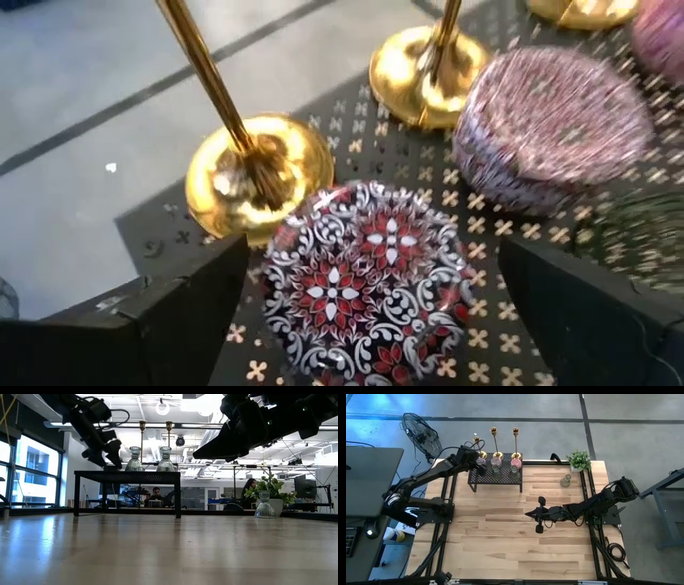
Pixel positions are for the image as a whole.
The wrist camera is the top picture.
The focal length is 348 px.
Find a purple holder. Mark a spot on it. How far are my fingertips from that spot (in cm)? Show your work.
Where the fingertips would meet: at (376, 257), depth ≈ 11.0 cm
Purple holder: at (550, 123), depth ≈ 12.1 cm
Forward = object depth − fingertip depth = 12.1 − 11.0 = 1.1 cm
Right of the fingertips ≈ 6.2 cm
Down from the fingertips ≈ -4.5 cm
Distance = √(forward² + right² + down²) = √(1.1² + 6.2² + (-4.5)²) = 7.7 cm
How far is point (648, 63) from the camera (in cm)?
17.5
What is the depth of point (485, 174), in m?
0.14
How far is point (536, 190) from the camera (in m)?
0.12
